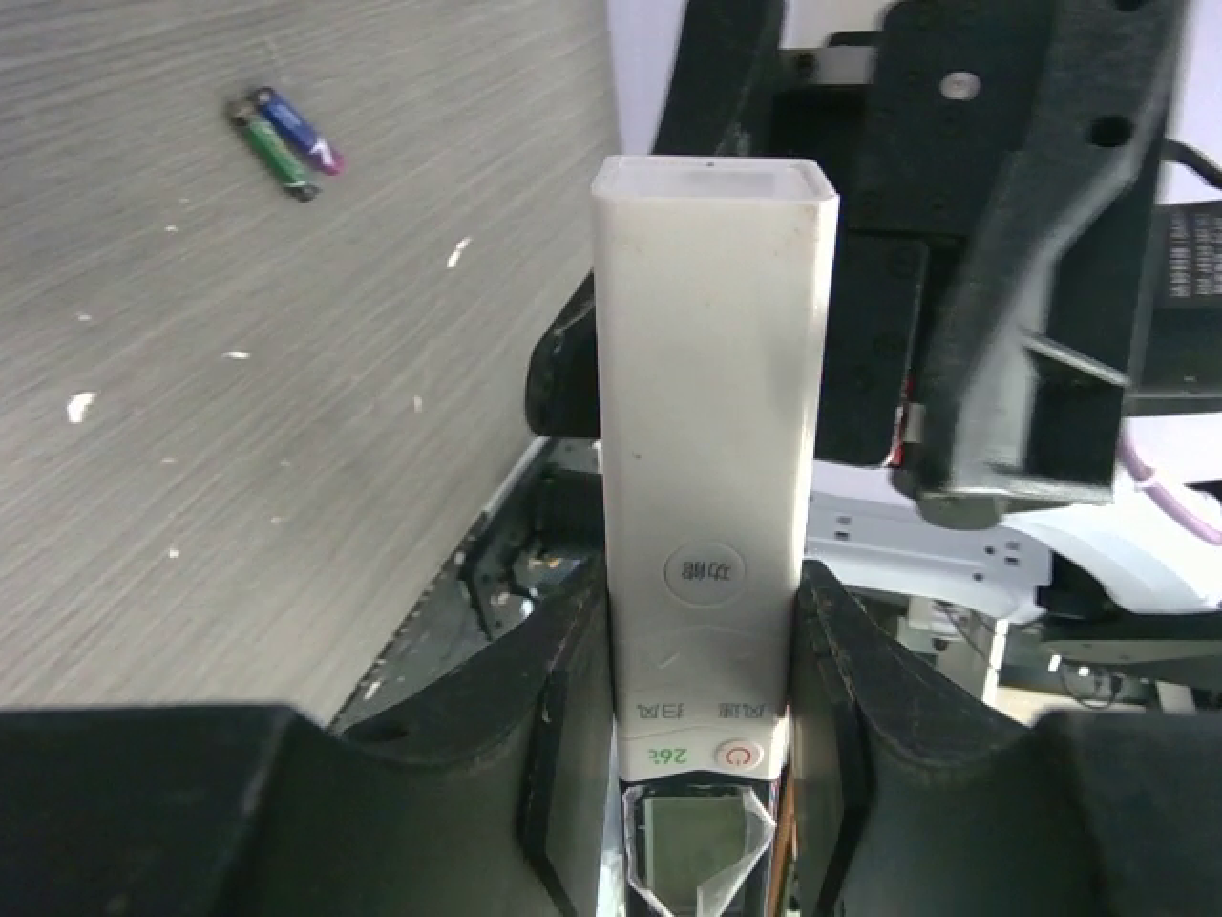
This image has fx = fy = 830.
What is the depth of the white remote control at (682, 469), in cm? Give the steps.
Real size: about 2.8 cm
Endpoints: (602, 469), (810, 469)
Apparent size = 810 - 602 = 208 px
Distance from the camera = focal length * real size / apparent size = 830 * 2.8 / 208 = 11.2 cm
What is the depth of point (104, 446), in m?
0.26
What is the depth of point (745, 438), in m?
0.11
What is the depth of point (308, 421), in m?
0.35
